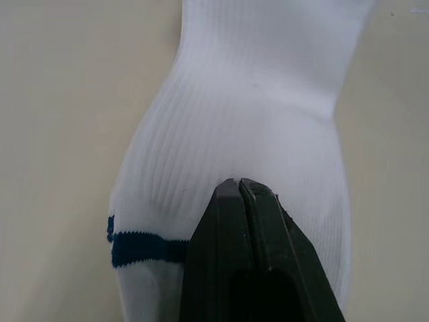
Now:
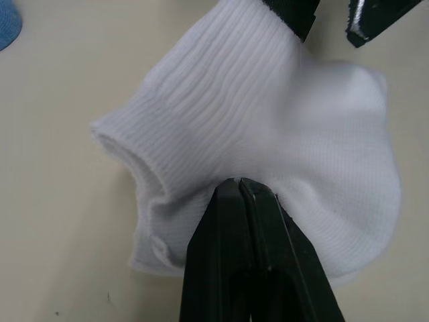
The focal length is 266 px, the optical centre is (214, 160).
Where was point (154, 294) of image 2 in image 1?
out of view
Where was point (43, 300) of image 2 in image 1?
out of view
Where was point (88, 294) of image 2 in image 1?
out of view
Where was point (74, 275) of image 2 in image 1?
out of view
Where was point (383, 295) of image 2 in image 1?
out of view
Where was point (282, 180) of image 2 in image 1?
hidden
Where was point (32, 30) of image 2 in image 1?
out of view
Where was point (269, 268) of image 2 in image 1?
on the gripper
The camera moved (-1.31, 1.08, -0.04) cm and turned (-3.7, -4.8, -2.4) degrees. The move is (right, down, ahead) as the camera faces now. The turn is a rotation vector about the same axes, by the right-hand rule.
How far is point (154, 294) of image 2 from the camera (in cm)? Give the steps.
Same point in image 1: out of view, so can't triangulate
Estimated depth ≈ 8.6 cm
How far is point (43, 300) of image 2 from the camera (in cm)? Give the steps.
Same point in image 1: out of view, so can't triangulate
Estimated depth ≈ 9.0 cm
